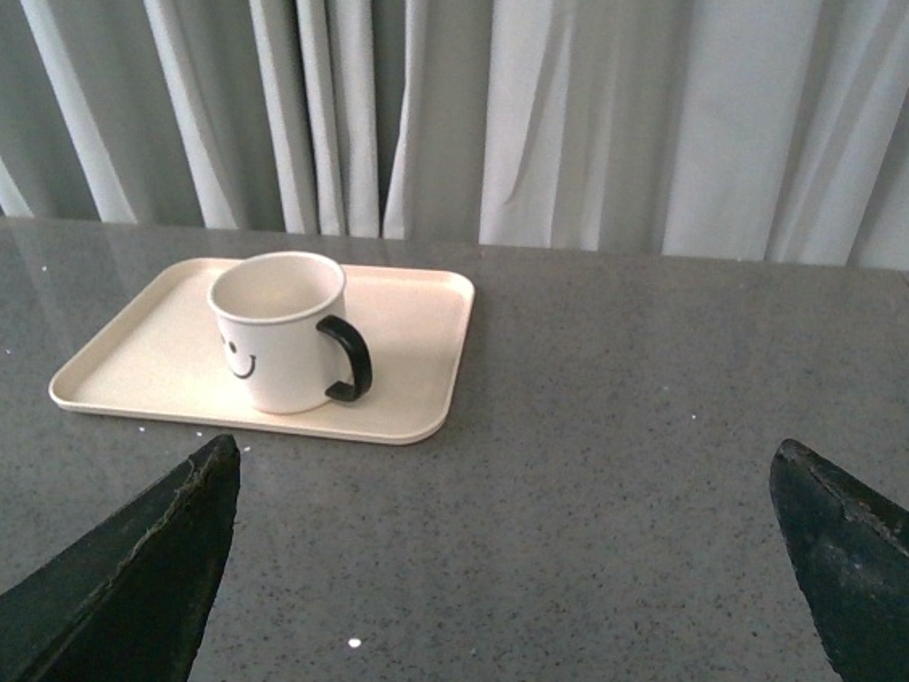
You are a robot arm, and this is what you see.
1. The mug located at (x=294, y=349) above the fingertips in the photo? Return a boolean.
True.
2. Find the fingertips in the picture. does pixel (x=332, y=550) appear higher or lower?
Pixel (x=332, y=550) is lower in the picture.
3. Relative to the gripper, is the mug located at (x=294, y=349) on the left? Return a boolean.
true
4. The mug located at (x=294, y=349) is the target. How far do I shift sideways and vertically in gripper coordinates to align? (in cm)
Move the gripper 11.2 cm to the left and 15.9 cm down.
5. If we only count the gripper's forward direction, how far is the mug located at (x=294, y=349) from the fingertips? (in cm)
Estimated 27.2 cm.
